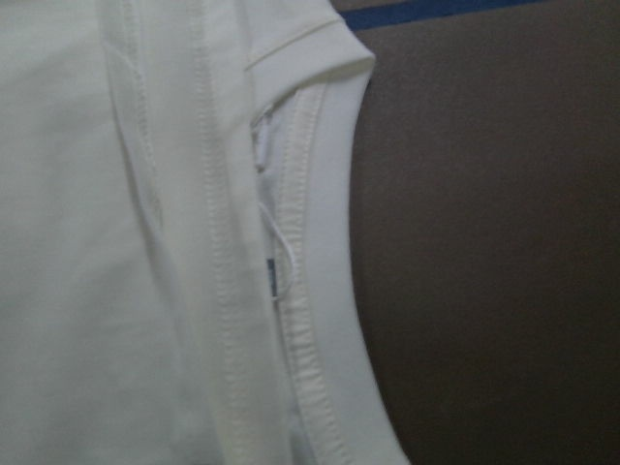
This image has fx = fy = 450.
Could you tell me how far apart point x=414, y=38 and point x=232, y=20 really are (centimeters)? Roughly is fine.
8 centimeters
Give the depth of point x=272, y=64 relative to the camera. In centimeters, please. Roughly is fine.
18 centimeters
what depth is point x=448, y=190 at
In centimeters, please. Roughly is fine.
17 centimeters
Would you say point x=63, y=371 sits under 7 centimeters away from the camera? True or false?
false
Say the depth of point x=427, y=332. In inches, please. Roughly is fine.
6 inches
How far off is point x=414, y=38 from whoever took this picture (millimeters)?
188 millimeters
